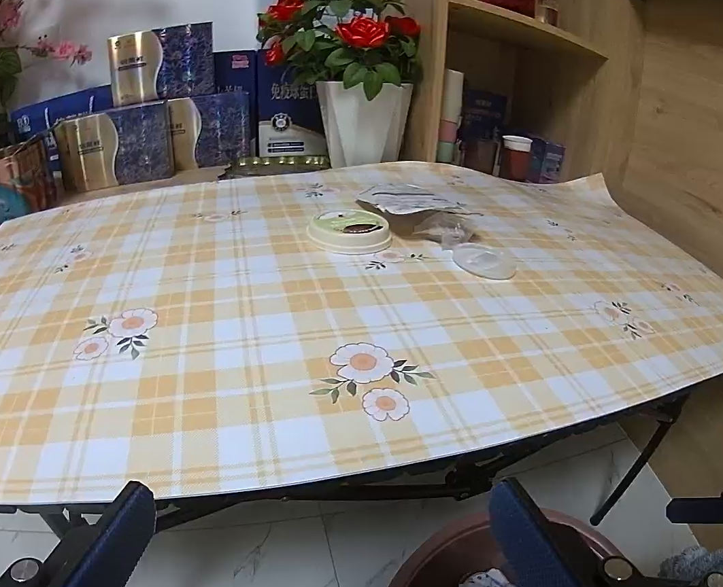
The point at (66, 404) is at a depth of 20.1 cm.
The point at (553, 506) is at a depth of 69.8 cm.
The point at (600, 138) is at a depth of 80.3 cm.
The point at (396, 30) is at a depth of 65.7 cm.
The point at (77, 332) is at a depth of 26.4 cm.
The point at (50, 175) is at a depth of 67.8 cm.
